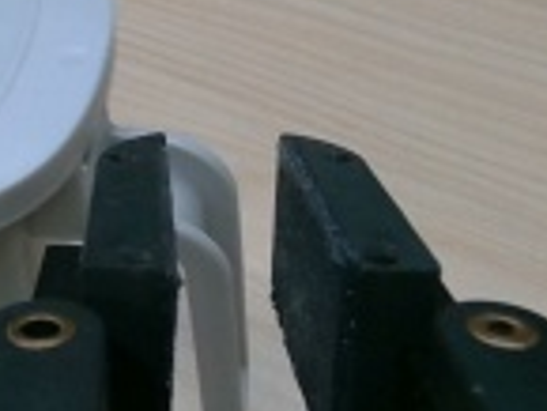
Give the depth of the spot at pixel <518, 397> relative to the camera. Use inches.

I'd say 2.6 inches.

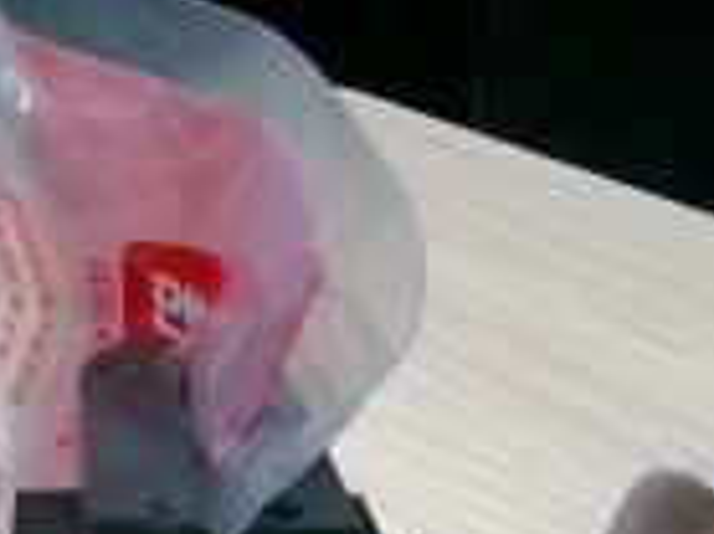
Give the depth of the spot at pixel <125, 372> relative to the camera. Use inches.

I'd say 4.2 inches.

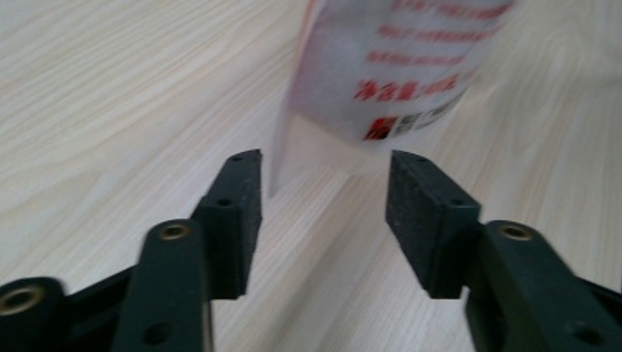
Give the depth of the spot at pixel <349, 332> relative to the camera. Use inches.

I'd say 5.4 inches.

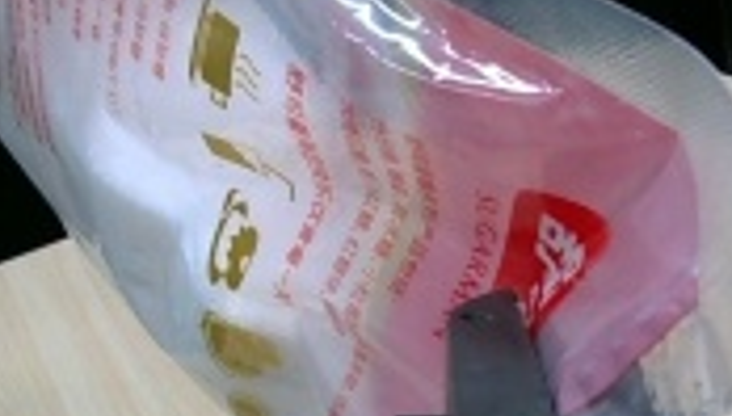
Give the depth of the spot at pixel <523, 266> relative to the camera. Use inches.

I'd say 4.3 inches.

